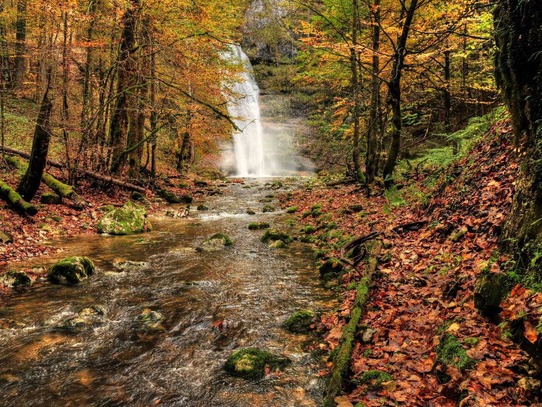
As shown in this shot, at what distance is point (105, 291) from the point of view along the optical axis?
575 centimetres

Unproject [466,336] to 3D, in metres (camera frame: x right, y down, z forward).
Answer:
(1.88, 1.28, 2.94)

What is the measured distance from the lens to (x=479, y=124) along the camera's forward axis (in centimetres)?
720

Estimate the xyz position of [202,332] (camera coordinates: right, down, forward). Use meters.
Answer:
(-1.00, 1.91, 4.55)

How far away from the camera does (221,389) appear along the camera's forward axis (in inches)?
135

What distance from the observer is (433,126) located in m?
17.1

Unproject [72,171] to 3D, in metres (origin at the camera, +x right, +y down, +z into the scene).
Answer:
(-7.38, -1.18, 11.52)

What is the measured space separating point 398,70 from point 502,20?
3.58 m

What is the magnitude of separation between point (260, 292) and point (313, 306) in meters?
1.13

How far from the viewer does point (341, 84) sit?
16.0 m

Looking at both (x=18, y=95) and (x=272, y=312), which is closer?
(x=272, y=312)

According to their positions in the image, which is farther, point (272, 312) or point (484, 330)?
point (272, 312)

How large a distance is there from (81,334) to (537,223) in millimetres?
5738

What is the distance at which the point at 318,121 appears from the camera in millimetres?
32471

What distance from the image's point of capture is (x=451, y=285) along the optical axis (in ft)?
12.6

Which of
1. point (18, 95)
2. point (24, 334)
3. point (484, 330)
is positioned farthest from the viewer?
point (18, 95)

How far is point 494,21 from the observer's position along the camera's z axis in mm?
3817

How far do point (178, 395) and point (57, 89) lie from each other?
40.8 ft

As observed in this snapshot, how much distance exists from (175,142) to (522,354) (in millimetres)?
24966

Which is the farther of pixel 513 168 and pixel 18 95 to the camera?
pixel 18 95

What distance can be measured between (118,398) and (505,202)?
17.8 ft

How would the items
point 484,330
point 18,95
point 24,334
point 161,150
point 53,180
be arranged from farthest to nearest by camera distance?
1. point 161,150
2. point 18,95
3. point 53,180
4. point 24,334
5. point 484,330

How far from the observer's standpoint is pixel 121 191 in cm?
1412
